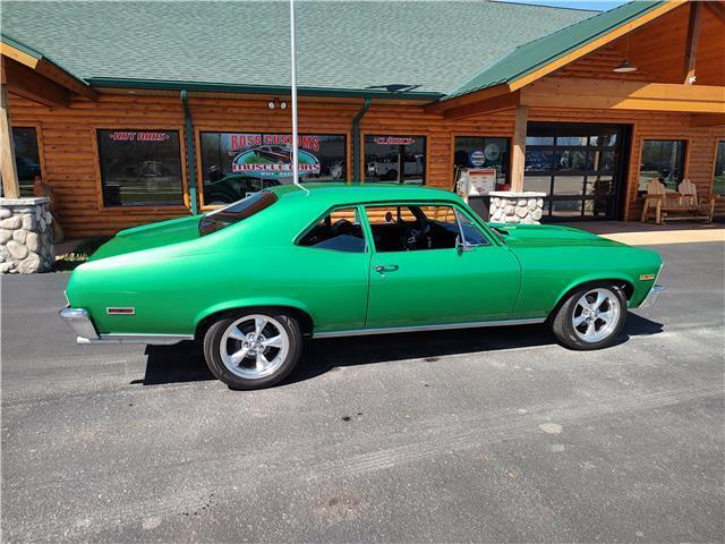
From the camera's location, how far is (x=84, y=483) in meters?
2.68

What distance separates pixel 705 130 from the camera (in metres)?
14.8

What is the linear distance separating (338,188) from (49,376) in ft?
9.17

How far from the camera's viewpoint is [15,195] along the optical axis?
7.67m

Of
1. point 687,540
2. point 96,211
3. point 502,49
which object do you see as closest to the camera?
point 687,540

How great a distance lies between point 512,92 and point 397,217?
227 inches

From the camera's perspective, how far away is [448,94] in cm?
1126

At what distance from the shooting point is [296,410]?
3.47 metres

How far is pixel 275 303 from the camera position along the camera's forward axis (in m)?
3.67

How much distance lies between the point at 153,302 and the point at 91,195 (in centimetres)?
871

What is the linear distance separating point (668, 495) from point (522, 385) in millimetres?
1343

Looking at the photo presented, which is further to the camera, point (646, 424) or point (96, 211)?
point (96, 211)

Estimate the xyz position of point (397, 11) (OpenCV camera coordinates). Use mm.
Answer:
(1113, -8374, 16031)

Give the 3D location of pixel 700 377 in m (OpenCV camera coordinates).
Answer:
(2.78, 0.87, 4.10)

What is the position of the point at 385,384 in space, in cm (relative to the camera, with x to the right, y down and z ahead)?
(18, 88, 389)

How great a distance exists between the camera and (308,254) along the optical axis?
149 inches

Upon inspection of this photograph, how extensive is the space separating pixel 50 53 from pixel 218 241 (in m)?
9.63

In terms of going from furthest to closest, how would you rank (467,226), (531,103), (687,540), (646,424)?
(531,103), (467,226), (646,424), (687,540)

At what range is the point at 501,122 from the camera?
42.8 feet

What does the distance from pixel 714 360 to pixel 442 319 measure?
2533 mm

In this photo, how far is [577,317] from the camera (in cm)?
464

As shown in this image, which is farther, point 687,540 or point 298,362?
point 298,362

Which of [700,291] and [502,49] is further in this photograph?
[502,49]
